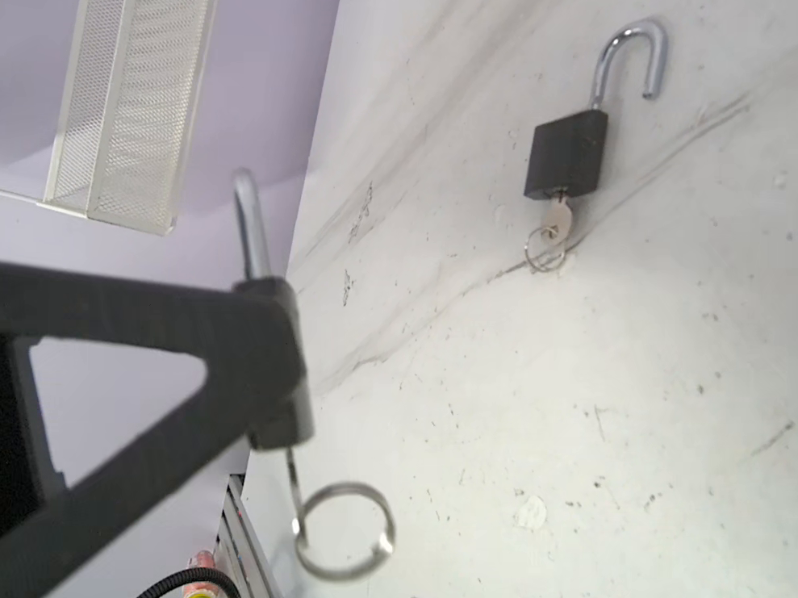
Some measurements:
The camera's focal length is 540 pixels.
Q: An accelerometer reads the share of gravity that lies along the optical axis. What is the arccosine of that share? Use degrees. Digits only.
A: 62
